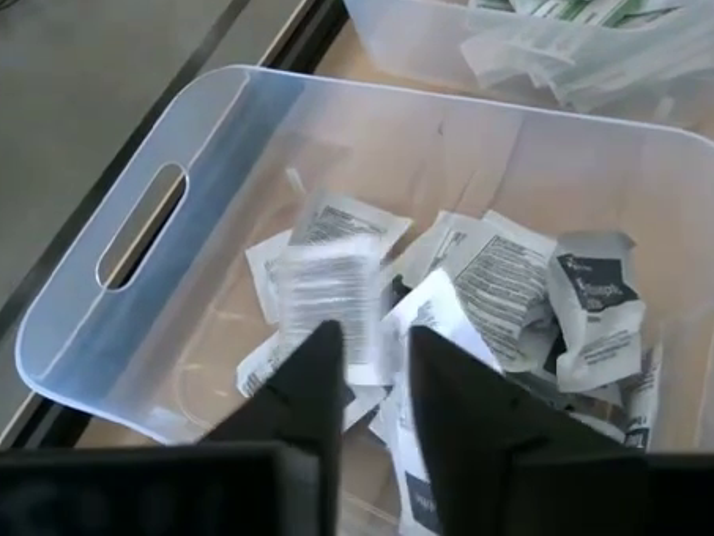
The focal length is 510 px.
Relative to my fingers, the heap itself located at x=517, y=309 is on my right.
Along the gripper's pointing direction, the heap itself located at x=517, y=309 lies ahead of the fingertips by 0.06 m.
